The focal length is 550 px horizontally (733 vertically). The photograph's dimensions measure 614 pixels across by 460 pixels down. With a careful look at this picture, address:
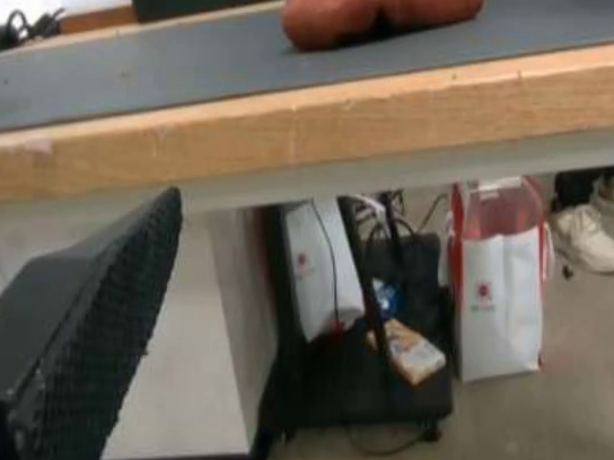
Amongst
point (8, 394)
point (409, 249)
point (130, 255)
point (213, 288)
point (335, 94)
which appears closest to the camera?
point (8, 394)

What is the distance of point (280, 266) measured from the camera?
1221mm

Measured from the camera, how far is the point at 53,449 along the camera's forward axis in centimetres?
7.9

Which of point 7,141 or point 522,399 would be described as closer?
point 7,141

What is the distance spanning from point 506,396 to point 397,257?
0.464 m

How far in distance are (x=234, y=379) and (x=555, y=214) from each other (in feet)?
3.552

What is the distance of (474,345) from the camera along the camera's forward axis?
122.4 centimetres

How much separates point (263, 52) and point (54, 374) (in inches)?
12.68

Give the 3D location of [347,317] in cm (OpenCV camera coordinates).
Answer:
(10.4, 16.3, 138.5)

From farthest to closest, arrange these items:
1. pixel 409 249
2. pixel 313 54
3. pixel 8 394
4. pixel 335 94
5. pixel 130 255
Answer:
pixel 409 249, pixel 313 54, pixel 335 94, pixel 130 255, pixel 8 394

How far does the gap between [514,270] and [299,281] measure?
482mm

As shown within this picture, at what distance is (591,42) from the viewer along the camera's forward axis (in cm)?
24.2

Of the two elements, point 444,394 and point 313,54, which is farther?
point 444,394

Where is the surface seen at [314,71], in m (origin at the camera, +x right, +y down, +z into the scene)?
(0.005, -0.065, 0.297)

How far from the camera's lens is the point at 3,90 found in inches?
17.56

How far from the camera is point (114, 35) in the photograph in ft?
2.471

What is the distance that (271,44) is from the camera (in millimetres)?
406

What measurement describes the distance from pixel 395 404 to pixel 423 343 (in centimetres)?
15.9

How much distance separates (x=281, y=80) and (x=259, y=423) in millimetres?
1024

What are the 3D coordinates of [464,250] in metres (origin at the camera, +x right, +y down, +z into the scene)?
(0.341, 0.033, 1.164)

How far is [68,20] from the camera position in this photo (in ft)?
3.110

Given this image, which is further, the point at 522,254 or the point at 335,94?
the point at 522,254

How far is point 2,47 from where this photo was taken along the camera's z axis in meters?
0.846
